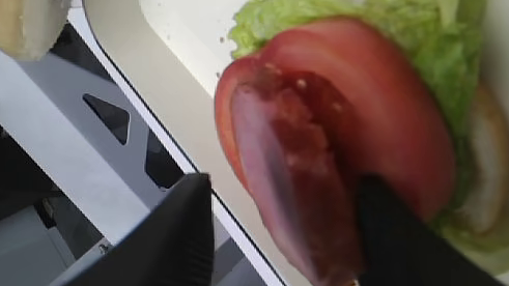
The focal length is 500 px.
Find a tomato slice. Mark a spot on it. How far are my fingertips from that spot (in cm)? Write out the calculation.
Where the fingertips would meet: at (284, 213), depth ≈ 11.9 cm
Tomato slice: at (386, 99), depth ≈ 11.6 cm
Forward = object depth - fingertip depth = 11.6 - 11.9 = -0.3 cm
Right of the fingertips ≈ 2.3 cm
Down from the fingertips ≈ -2.7 cm
Total distance = sqrt(forward^2 + right^2 + down^2) = sqrt((-0.3)^2 + 2.3^2 + (-2.7)^2) = 3.6 cm
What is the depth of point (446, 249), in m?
0.084
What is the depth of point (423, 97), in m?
0.118
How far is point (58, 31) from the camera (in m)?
0.264
